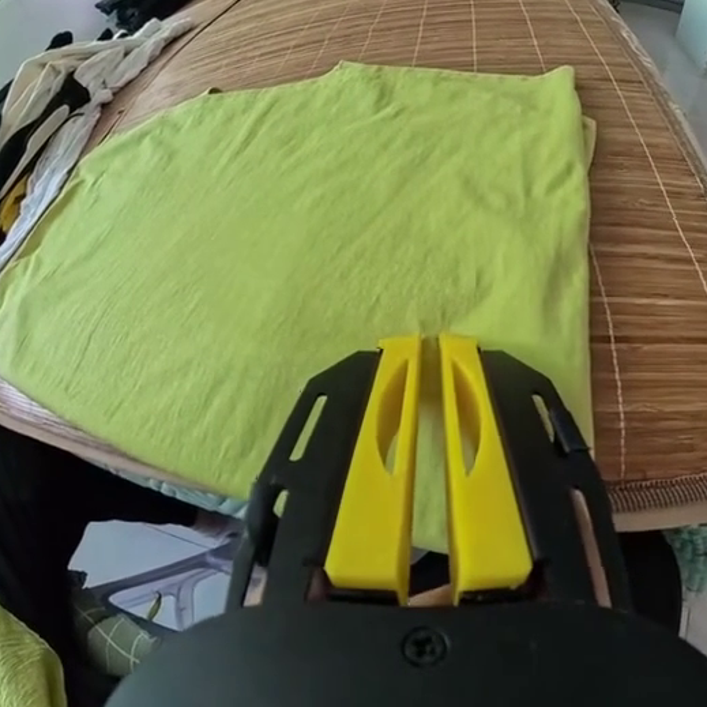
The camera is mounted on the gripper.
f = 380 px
Camera-to-surface at (412, 82) range?
Options: 6 inches | 24 inches | 12 inches | 48 inches
12 inches
Estimate depth: the surface at (307, 135).
Options: 12 inches | 7 inches
12 inches
Next, the distance between the surface at (356, 583) and the surface at (664, 249).
Options: 9 inches | 4 inches
9 inches
How far do you reckon the surface at (412, 82) is from the surface at (307, 135), in inches? Round it.
4 inches
